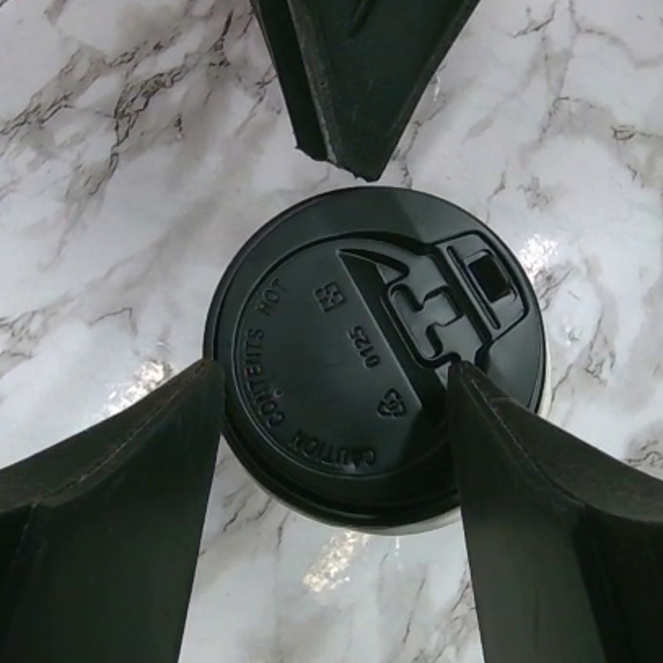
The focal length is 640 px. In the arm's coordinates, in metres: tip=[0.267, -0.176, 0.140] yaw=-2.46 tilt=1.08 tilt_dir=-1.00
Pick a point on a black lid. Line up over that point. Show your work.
Black lid: pixel (347, 307)
Spot straight below the gripper: (331, 379)
Offset right in the picture ≈ 0.004 m
Offset up in the picture ≈ 0.017 m
Picture right, in the arm's axes = (cos(yaw), sin(yaw)) = (cos(-2.46), sin(-2.46)) = (-0.777, -0.630)
Picture up, in the arm's axes = (-sin(yaw), cos(yaw)) = (0.630, -0.777)
Move = offset right × picture right + offset up × picture up = 0.004 × (-0.777, -0.630) + 0.017 × (0.630, -0.777) = (0.008, -0.016) m
New position = tip + move = (0.267, -0.176) + (0.008, -0.016) = (0.275, -0.192) m
Distance to move = √(0.008² + (-0.016)²) = 0.018 m
Lined up already (within 0.02 m)? 0.018 < 0.02, so yes
